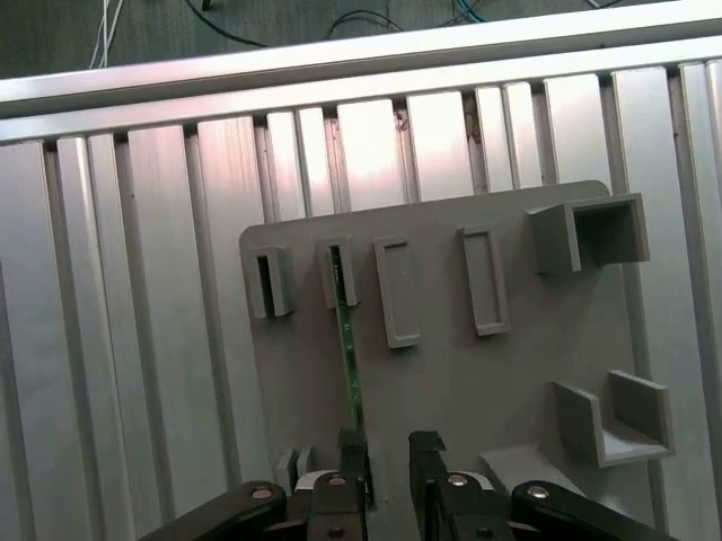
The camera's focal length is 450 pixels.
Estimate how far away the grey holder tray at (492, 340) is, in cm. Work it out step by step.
Real size ≈ 20.5 cm
Edges: (263, 398), (631, 349)
Apparent size = √((631 - 263)² + (398 - 349)²) = 371 px
Depth = focal length · real size / apparent size = 450 · 20.5 / 371 = 24.9 cm
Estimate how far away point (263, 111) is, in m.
0.253
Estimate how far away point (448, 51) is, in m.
0.251
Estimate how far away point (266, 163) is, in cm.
25.6
